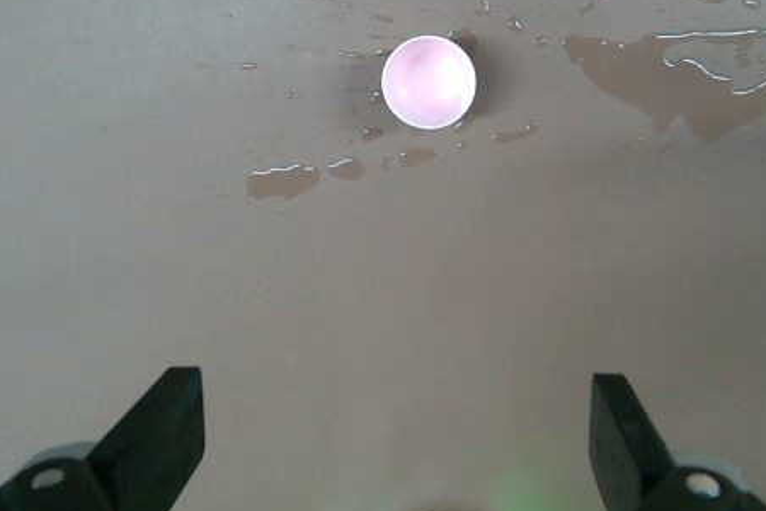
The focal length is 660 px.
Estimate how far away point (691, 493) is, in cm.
10.2
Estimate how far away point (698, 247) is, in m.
0.661
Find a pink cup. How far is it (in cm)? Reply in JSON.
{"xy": [428, 77], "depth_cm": 59.1}
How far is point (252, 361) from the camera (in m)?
0.692
